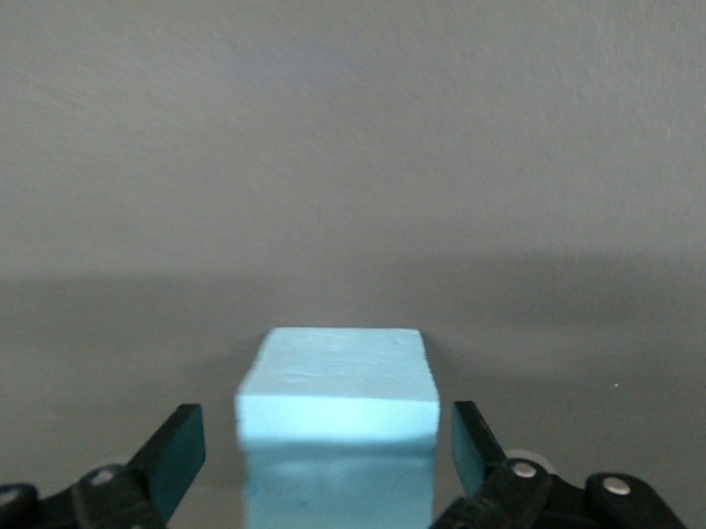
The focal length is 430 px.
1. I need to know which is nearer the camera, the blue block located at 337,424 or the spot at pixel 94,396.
The blue block located at 337,424.
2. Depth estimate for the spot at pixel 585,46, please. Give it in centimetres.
15.6 centimetres.
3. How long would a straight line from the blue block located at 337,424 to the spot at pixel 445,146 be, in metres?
0.109 metres.
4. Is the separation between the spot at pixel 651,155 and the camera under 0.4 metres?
Yes.
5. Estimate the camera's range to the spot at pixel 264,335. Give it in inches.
7.1 inches.
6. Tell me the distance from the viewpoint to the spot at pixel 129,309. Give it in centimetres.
17.6 centimetres.
